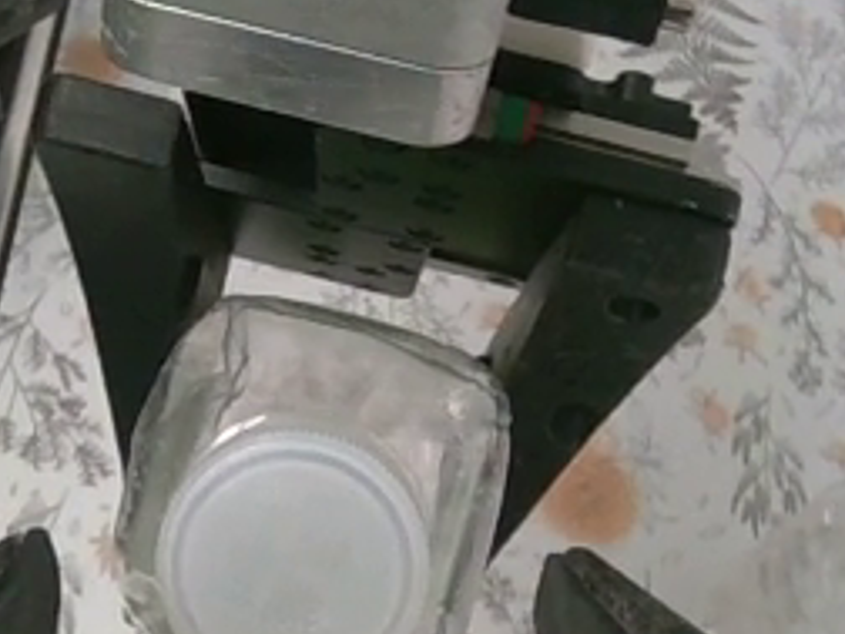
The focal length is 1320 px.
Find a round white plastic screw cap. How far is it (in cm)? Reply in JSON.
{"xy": [296, 555], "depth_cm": 15.3}
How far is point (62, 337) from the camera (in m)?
0.541
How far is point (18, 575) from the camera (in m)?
0.132
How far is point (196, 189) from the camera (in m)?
0.202
